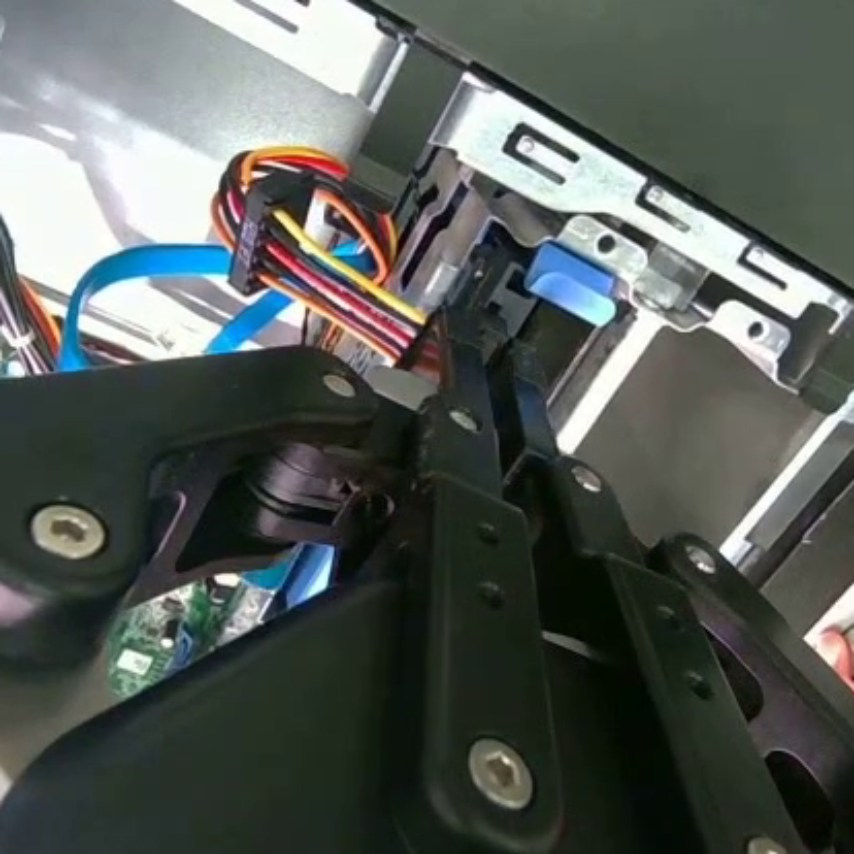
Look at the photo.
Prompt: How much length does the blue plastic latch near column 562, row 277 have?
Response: My estimate is 1.7 centimeters.

